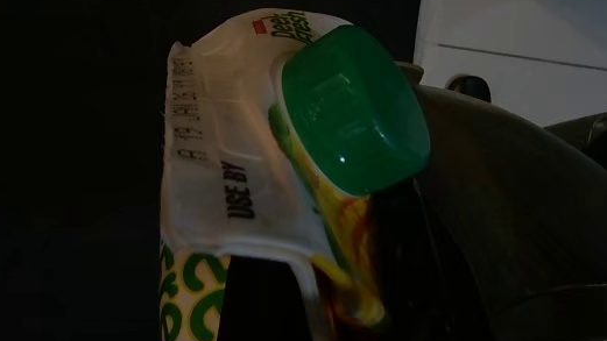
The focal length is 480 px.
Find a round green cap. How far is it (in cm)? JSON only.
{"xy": [352, 107], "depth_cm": 6.9}
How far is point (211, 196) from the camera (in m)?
0.068
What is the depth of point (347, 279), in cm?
6.7
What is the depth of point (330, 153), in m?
0.071
